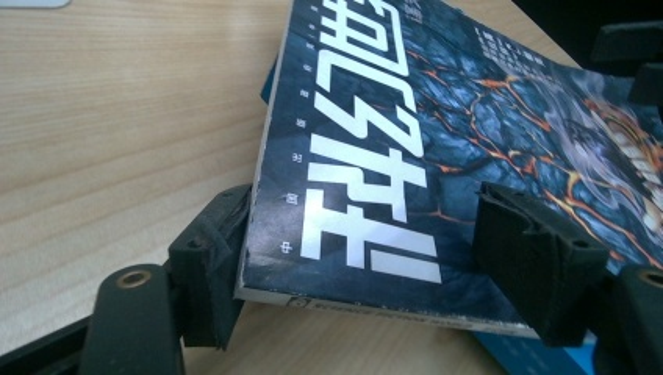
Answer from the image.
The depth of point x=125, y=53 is 6.0 inches.
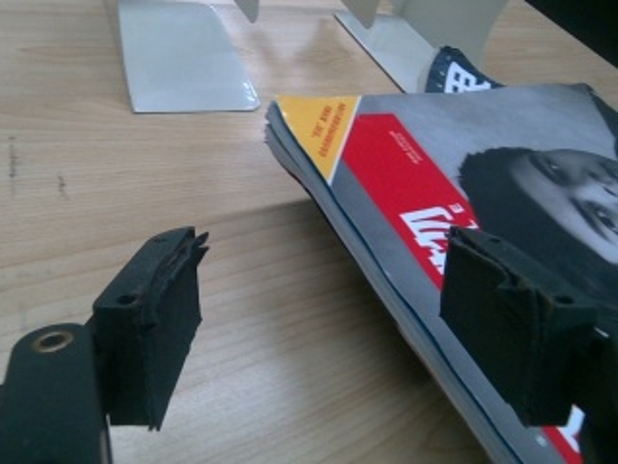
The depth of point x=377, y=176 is 7.1 inches.
